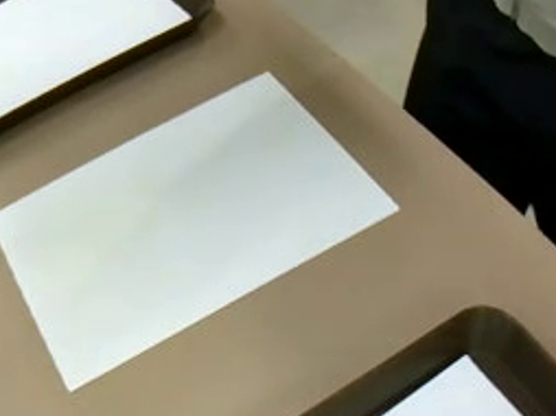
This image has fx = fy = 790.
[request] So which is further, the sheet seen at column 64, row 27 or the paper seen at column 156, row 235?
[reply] The sheet
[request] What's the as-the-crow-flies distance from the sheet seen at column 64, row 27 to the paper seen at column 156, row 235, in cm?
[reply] Approx. 32.7 centimetres
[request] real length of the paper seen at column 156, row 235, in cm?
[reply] Approx. 29.1 centimetres
